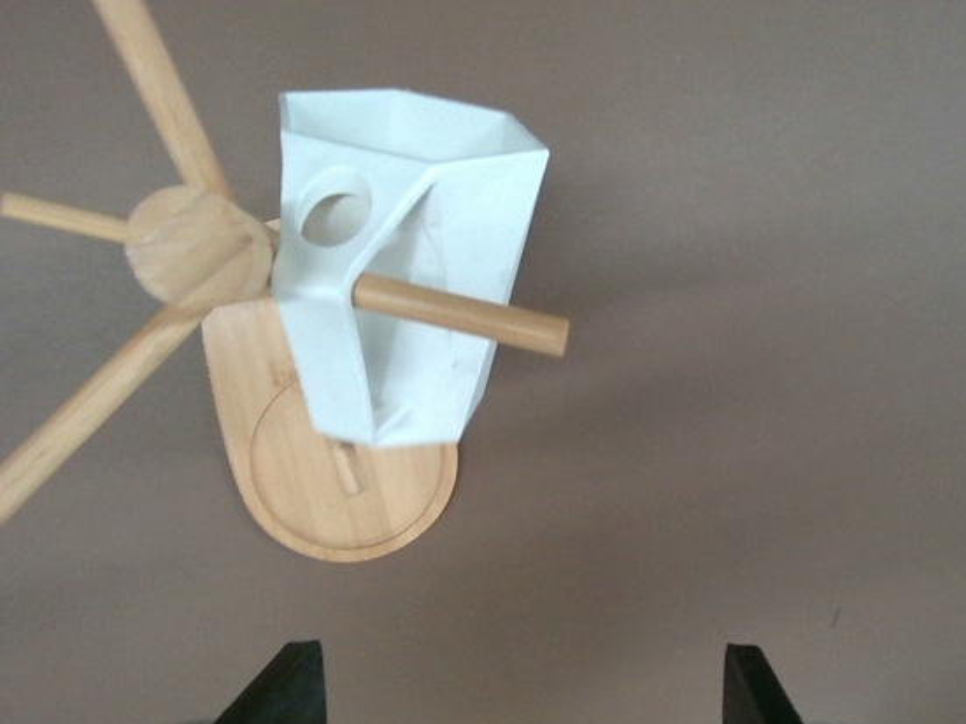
Operator: How far are the pincers' tips from the cup @ (414, 265)?
(A) 3.0 in
(B) 6.8 in
(C) 4.5 in
Robot: C
Operator: What's the left-right separation from the fingertips to the peg @ (468, 312) in inches?
Robot: 0.5 in to the left.
Operator: What is the forward (approach-axis) distance from the jaw tips to the peg @ (468, 312) in inches?
Robot: 0.5 in.
